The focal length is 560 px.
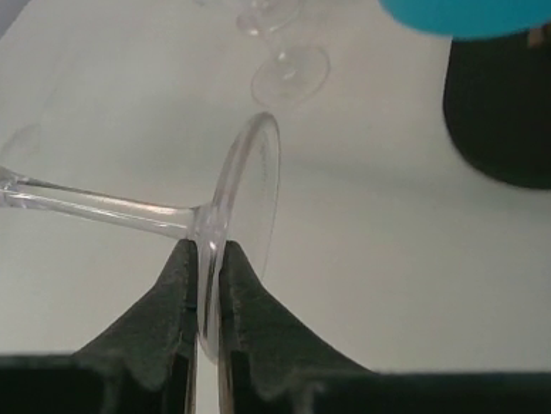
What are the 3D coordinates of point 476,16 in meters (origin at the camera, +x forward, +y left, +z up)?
(0.181, -0.063, 0.061)

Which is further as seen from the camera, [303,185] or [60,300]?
[60,300]

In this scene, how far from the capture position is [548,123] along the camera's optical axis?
338 mm

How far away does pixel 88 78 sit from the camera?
58.9 cm

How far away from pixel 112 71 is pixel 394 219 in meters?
0.363

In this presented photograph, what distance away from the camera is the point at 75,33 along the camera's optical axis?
2.147 feet

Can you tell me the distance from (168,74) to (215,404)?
12.66 inches

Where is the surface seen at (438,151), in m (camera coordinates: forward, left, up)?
(0.374, -0.105, 0.037)

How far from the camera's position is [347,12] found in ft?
1.566

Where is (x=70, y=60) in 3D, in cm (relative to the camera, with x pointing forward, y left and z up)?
(62.7, 24.2, 17.3)

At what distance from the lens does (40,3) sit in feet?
2.431

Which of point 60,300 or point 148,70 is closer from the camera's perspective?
point 60,300

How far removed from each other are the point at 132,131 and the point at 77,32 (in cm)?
23.2

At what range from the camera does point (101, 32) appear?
0.630 m

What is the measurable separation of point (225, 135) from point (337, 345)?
204mm

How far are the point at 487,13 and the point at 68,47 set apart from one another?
57.8 cm

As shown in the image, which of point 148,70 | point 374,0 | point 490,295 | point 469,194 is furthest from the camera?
point 148,70

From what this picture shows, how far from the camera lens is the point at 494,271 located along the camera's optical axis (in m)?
0.323

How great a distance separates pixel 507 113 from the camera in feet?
1.156

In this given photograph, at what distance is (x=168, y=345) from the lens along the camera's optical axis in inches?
3.16

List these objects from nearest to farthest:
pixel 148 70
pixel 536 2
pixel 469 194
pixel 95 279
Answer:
pixel 536 2 → pixel 469 194 → pixel 95 279 → pixel 148 70

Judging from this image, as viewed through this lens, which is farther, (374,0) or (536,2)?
(374,0)

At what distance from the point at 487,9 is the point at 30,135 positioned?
52.5cm
